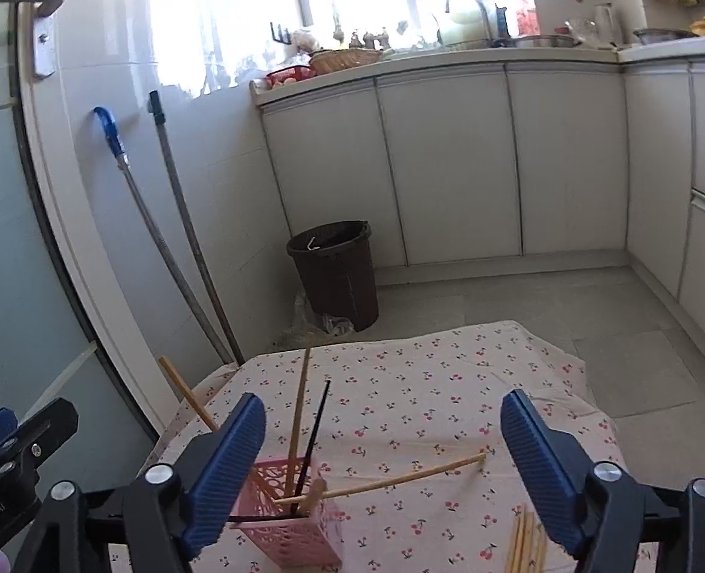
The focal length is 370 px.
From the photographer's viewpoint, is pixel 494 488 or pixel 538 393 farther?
pixel 538 393

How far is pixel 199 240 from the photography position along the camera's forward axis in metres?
0.856

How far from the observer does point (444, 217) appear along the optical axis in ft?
3.900

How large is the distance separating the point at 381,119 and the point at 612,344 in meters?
0.944

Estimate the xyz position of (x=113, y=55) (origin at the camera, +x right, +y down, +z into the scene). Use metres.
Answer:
(-0.505, -0.478, 0.538)

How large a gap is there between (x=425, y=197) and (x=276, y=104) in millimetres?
592

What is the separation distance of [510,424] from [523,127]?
3.748 ft

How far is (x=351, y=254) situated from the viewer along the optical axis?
1.044 meters

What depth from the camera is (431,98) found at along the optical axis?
1.017 meters

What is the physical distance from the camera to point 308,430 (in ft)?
1.519

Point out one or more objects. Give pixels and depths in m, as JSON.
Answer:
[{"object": "pink perforated holder", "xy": [295, 525], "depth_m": 0.248}, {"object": "dark waste bin", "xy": [337, 272], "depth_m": 1.052}, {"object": "cherry-print cloth", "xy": [428, 556], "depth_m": 0.278}]

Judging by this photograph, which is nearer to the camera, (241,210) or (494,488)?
(494,488)

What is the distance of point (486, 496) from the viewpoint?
0.322 metres

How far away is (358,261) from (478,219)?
1.426 feet

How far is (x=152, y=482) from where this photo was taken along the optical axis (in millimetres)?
68

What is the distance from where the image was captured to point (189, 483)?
0.235 feet

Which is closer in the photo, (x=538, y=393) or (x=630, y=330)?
(x=538, y=393)

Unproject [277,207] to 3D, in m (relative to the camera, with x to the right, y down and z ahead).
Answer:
(-0.262, -0.276, 1.259)
